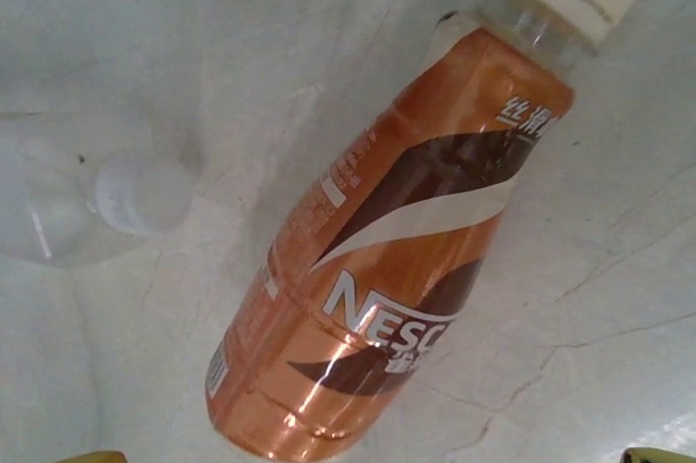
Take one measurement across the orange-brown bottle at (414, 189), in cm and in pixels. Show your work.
Real size: about 4.3 cm
Opposite edges: (346, 151), (492, 233)
Size in pixels = sqrt((492 - 346)^2 + (233 - 151)^2) = 167 px
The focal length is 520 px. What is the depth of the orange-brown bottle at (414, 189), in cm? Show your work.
Depth = focal length * real size / size in pixels = 520 * 4.3 / 167 = 13.4 cm
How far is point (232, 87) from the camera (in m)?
0.191
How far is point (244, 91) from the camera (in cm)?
18.9
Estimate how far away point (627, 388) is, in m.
0.159
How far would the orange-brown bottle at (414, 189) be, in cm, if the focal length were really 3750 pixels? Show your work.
Depth = focal length * real size / size in pixels = 3750 * 4.3 / 167 = 96.6 cm
